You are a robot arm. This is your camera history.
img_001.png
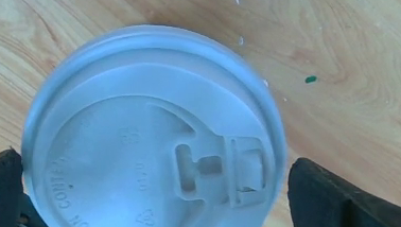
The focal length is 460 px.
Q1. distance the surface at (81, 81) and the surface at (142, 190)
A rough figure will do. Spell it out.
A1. Four centimetres

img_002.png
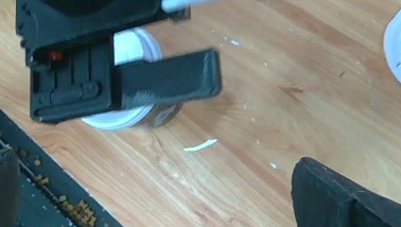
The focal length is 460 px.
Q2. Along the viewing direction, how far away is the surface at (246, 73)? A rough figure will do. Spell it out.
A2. Forty-four centimetres

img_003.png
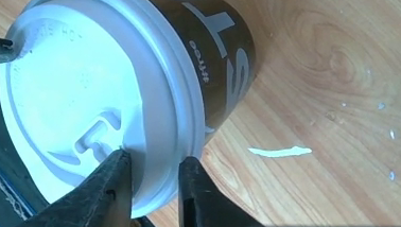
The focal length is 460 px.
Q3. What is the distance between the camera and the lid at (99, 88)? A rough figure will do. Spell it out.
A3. Fifteen centimetres

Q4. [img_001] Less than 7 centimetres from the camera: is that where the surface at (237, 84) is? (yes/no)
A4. No

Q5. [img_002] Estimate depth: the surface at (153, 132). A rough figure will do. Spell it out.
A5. Forty-six centimetres

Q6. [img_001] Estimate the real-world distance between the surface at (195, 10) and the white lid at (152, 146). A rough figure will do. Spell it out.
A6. Eleven centimetres

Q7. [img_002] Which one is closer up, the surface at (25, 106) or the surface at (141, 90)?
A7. The surface at (141, 90)

